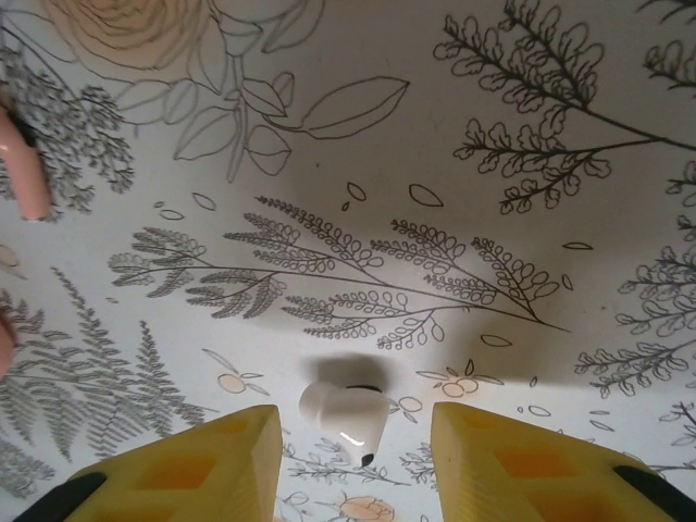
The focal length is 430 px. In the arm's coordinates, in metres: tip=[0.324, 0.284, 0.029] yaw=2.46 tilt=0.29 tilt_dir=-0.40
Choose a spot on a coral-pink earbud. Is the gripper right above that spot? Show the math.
Coral-pink earbud: pixel (27, 174)
Where the gripper would land: (367, 389)
Error right in the picture ~ -0.079 m
Error up in the picture ~ 0.048 m
Picture right, in the arm's axes = (cos(yaw), sin(yaw)) = (cos(2.46), sin(2.46)) = (-0.777, 0.630)
Picture up, in the arm's axes = (-sin(yaw), cos(yaw)) = (-0.630, -0.777)
Move = error right * picture right + error up * picture up = -0.079 * (-0.777, 0.630) + 0.048 * (-0.630, -0.777) = (0.031, -0.087) m
Goal = tip + move = (0.324, 0.284) + (0.031, -0.087) = (0.355, 0.197) m
Distance to move = sqrt(0.031**2 + (-0.087)**2) = 0.092 m
Lined up (within 0.02 m)? 0.092 >= 0.02, so no
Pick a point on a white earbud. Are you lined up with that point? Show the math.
White earbud: pixel (346, 418)
Where the gripper would land: (367, 389)
Error right in the picture ~ -0.003 m
Error up in the picture ~ -0.005 m
Picture right, in the arm's axes = (cos(yaw), sin(yaw)) = (cos(2.46), sin(2.46)) = (-0.777, 0.630)
Picture up, in the arm's axes = (-sin(yaw), cos(yaw)) = (-0.630, -0.777)
Move = error right * picture right + error up * picture up = -0.003 * (-0.777, 0.630) + (-0.005) * (-0.630, -0.777) = (0.005, 0.002) m
Goal = tip + move = (0.324, 0.284) + (0.005, 0.002) = (0.329, 0.286) m
Distance to move = sqrt(0.005**2 + 0.002**2) = 0.005 m
Lined up (within 0.02 m)? 0.005 < 0.02, so yes
